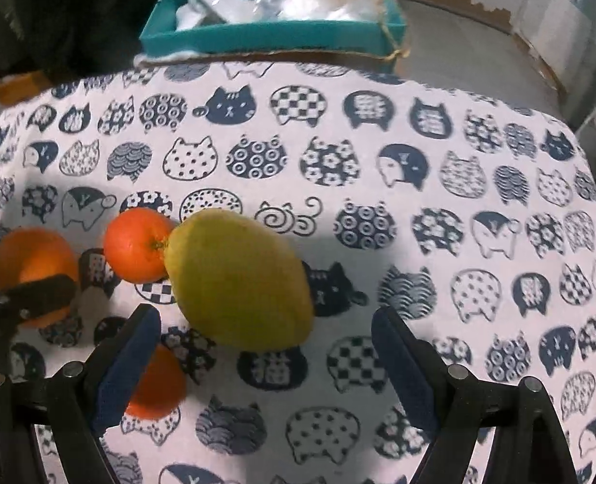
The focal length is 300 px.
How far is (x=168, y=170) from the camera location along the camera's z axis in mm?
195

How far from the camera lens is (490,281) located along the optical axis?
6.88 inches

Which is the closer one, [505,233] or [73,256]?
[73,256]

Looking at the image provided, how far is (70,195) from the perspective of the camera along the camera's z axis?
7.10 inches

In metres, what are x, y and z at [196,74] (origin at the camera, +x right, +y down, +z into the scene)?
(-0.079, -0.137, 0.204)

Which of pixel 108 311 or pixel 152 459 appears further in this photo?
pixel 108 311

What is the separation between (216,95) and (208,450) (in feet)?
0.802

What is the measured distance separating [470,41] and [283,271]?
55.16 inches

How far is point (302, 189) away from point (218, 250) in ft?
0.289

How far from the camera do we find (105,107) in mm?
202

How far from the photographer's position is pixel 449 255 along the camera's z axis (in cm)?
18.2

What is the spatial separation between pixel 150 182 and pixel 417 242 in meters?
0.189

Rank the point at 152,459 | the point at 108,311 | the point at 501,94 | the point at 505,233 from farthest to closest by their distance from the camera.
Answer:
the point at 501,94, the point at 505,233, the point at 108,311, the point at 152,459

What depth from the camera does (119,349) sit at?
0.252 ft

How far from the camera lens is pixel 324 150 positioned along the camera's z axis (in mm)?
199

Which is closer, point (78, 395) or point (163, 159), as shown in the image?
point (78, 395)

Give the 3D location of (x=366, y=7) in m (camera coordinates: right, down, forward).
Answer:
(0.098, -0.296, 0.287)

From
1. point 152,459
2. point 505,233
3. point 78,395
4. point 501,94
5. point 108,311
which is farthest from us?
point 501,94

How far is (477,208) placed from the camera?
0.192 m

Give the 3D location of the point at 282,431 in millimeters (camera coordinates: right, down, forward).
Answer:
(-6, 107, 144)

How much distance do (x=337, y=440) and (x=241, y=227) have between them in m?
0.130

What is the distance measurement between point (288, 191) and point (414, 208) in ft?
0.286

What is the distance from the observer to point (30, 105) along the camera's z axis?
0.644 ft
